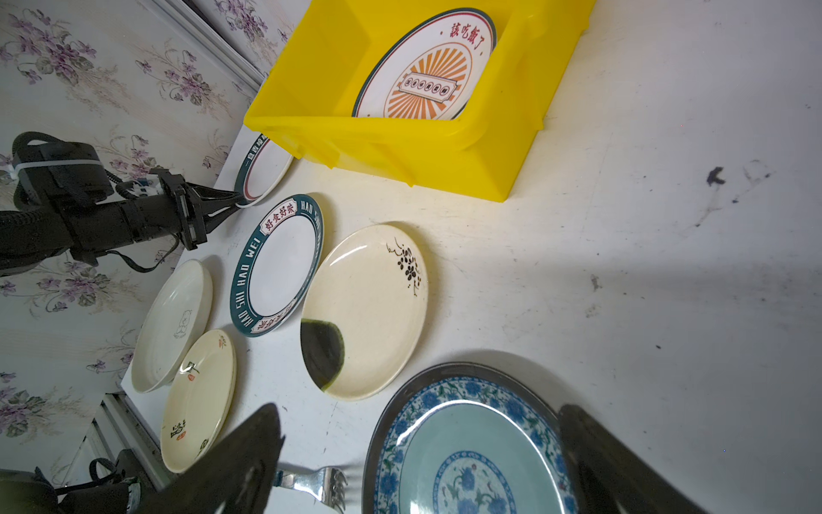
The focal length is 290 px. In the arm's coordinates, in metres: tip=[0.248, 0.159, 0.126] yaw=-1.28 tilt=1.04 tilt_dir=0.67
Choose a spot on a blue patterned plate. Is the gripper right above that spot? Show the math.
Blue patterned plate: pixel (463, 452)
Where the gripper would land: (509, 412)
Offset right in the picture ≈ -0.035 m
Offset up in the picture ≈ -0.022 m
Picture right, in the arm's axes = (cos(yaw), sin(yaw)) = (cos(-1.28), sin(-1.28)) = (0.287, -0.958)
Picture up, in the arm's axes = (-sin(yaw), cos(yaw)) = (0.958, 0.287)
Move = offset right × picture right + offset up × picture up = -0.035 × (0.287, -0.958) + (-0.022) × (0.958, 0.287) = (-0.031, 0.027) m
New position = tip + move = (0.248, 0.159) + (-0.031, 0.027) = (0.217, 0.186) m
Length of the move = √((-0.031)² + 0.027²) = 0.041 m
Lined up (within 0.02 m)? 0.041 ≥ 0.02, so no
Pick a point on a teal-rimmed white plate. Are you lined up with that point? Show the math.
Teal-rimmed white plate: pixel (278, 263)
Where the gripper would land: (509, 412)
Offset right in the picture ≈ -0.285 m
Offset up in the picture ≈ 0.167 m
Picture right, in the arm's axes = (cos(yaw), sin(yaw)) = (cos(-1.28), sin(-1.28)) = (0.287, -0.958)
Picture up, in the arm's axes = (-sin(yaw), cos(yaw)) = (0.958, 0.287)
Move = offset right × picture right + offset up × picture up = -0.285 × (0.287, -0.958) + 0.167 × (0.958, 0.287) = (0.078, 0.321) m
New position = tip + move = (0.248, 0.159) + (0.078, 0.321) = (0.326, 0.480) m
Length of the move = √(0.078² + 0.321²) = 0.330 m
Lined up (within 0.02 m)? 0.330 ≥ 0.02, so no
